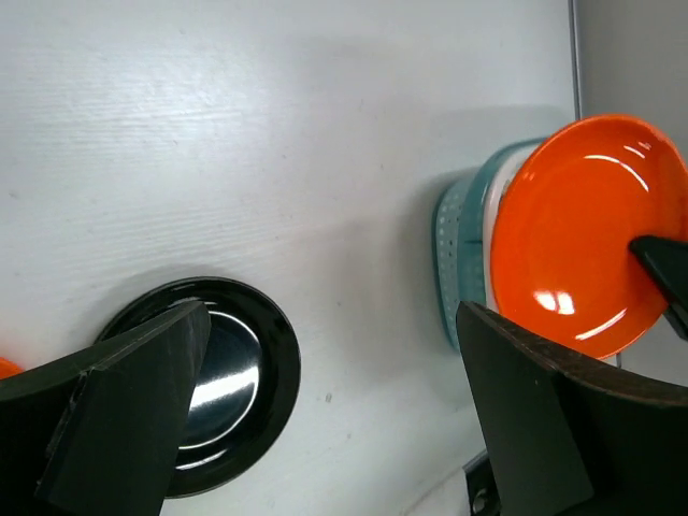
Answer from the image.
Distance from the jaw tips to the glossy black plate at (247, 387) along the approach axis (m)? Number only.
0.045
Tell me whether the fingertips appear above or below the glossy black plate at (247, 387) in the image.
above
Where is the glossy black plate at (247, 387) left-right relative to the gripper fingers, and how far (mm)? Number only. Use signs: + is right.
-69
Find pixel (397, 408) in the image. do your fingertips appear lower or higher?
higher
